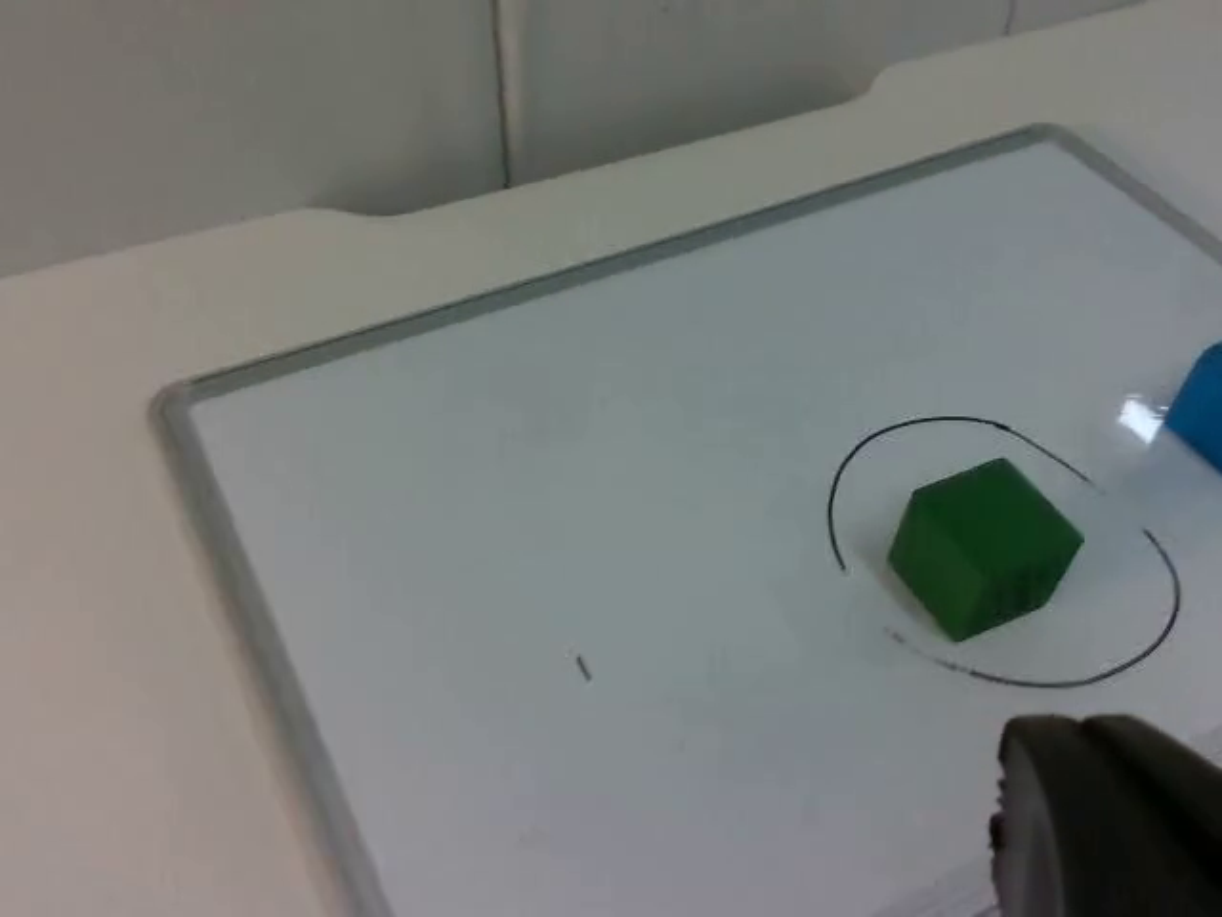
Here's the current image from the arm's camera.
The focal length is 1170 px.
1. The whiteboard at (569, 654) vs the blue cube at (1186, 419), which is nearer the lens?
The whiteboard is in front.
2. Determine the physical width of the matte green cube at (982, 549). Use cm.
Just about 6.5 cm.
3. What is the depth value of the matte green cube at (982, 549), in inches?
18.4 in from the camera.
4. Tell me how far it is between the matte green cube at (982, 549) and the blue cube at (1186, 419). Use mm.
I'd say 178 mm.
